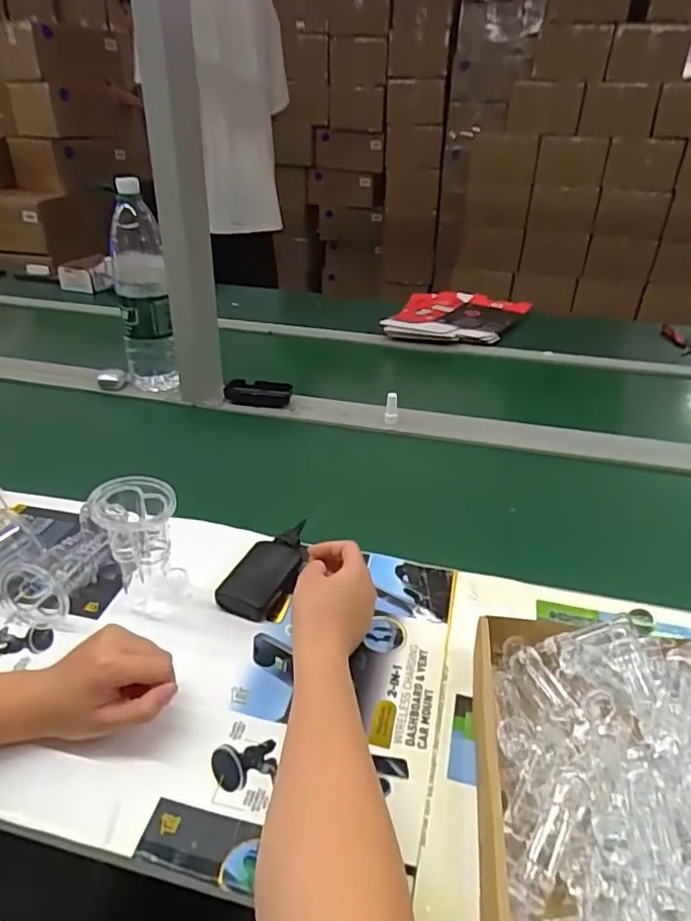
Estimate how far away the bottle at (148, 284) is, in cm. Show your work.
Edges: (127, 176), (154, 393)
True span ≈ 36.3 cm
Apparent span = √((154 − 127)² + (393 − 176)²) = 219 px
Focal length ≈ 600 px
Distance = focal length × true span / apparent span = 600 × 36.3 / 219 = 99.5 cm
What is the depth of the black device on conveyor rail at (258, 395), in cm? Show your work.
Edges: (223, 391), (291, 395)
True span ≈ 11.6 cm
Apparent span = √((291 − 223)² + (395 − 391)²) = 68 px
Distance = focal length × true span / apparent span = 600 × 11.6 / 68 = 102.4 cm
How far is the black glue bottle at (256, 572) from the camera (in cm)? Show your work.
Edges: (305, 521), (226, 612)
True span ≈ 12.5 cm
Apparent span = √((305 − 226)² + (612 − 521)²) = 121 px
Distance = focal length × true span / apparent span = 600 × 12.5 / 121 = 62.0 cm
